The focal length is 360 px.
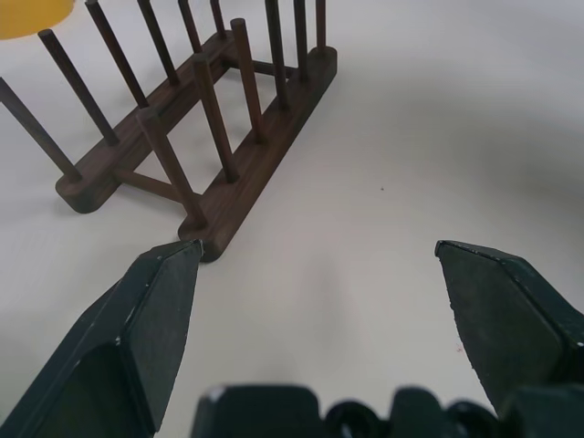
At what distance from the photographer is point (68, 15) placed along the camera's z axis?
1.357ft

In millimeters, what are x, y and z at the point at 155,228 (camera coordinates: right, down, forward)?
(-83, 5, 217)

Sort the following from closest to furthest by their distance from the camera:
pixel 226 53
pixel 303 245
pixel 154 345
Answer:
1. pixel 154 345
2. pixel 303 245
3. pixel 226 53

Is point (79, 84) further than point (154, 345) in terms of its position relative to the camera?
Yes

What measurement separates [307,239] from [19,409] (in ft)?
0.529

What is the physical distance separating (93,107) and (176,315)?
0.622ft

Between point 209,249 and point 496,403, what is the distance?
0.150m

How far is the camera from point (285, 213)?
217 mm

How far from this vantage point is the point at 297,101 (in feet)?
0.822

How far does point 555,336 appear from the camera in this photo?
0.202 feet

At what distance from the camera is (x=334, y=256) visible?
0.641 feet

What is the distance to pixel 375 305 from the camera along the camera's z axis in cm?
17.6

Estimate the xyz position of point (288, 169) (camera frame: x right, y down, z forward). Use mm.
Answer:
(-3, -34, 239)

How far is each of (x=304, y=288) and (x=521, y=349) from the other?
122 mm

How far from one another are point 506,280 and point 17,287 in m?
0.240

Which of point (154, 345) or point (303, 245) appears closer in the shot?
point (154, 345)

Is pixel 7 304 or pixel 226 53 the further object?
pixel 226 53

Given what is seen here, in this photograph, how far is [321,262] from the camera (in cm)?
19.4

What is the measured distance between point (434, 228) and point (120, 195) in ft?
0.648

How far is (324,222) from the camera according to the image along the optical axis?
0.210 metres

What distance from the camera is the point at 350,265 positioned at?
0.191m

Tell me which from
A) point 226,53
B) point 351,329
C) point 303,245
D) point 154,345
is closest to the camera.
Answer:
point 154,345

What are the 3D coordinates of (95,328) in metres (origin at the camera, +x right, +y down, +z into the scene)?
(-0.034, 0.018, 0.061)
